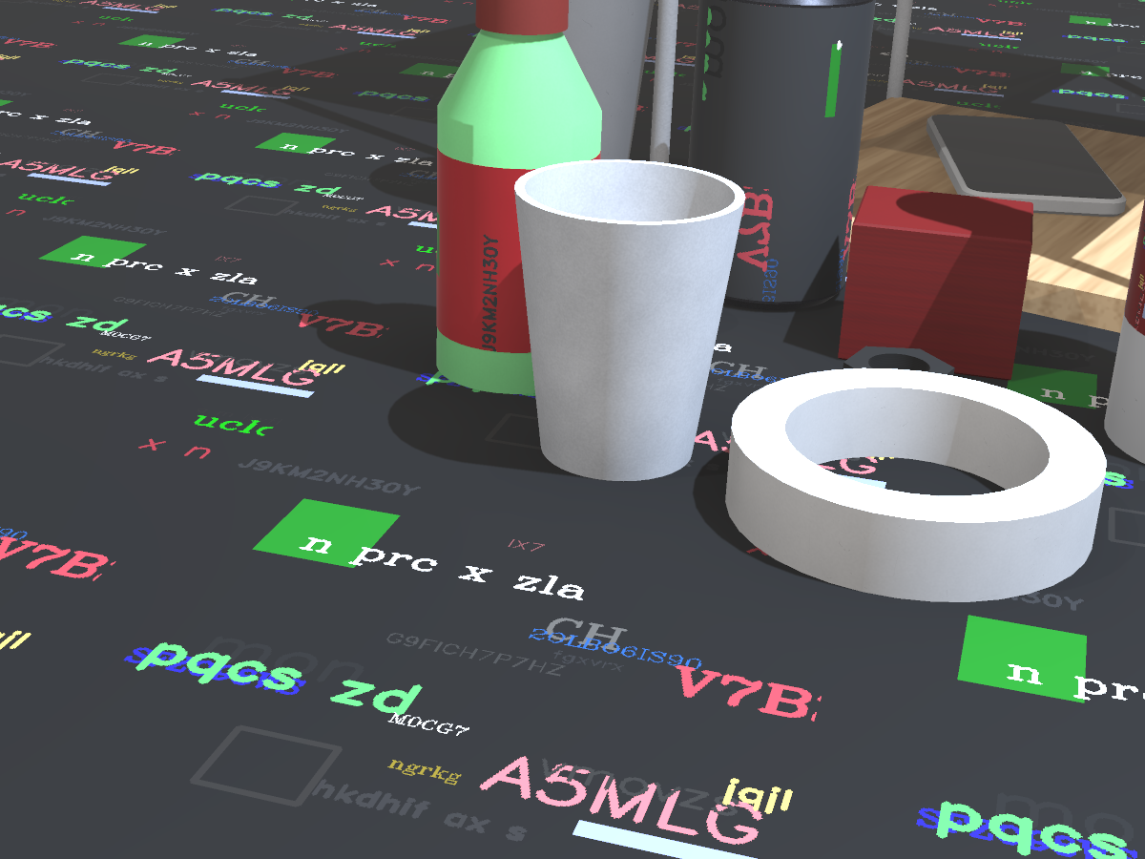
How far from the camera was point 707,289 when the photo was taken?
1.597 ft

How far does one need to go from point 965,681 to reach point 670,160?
48.4 cm

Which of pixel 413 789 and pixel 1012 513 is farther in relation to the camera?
pixel 1012 513

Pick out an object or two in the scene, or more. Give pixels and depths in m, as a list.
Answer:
- phone (1024, 164): 0.786 m

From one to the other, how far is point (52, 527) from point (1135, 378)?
334 mm

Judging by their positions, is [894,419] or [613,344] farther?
[894,419]

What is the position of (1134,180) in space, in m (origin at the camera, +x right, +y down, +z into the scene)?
(0.268, -0.119, 0.798)

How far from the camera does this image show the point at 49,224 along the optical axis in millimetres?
719

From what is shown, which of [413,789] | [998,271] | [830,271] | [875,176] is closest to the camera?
[413,789]

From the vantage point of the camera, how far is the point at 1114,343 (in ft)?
2.08

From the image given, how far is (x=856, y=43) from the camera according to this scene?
0.62m

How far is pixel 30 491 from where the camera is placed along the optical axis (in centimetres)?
48.9

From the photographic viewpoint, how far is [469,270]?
55.4 cm

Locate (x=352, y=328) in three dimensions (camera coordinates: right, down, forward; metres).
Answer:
(-0.081, -0.037, 0.618)

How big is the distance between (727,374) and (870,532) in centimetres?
15.6

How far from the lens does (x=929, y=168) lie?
0.81 m

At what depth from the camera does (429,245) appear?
0.71m

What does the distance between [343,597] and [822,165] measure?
0.930 feet
